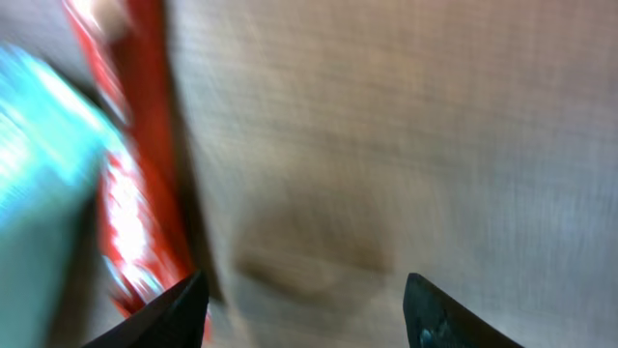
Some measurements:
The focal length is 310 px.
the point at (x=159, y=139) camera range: 0.103 m
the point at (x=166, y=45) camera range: 0.101 m
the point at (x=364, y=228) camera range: 0.106 m
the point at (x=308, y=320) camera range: 0.112 m
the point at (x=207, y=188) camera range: 0.107 m
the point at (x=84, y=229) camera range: 0.112 m
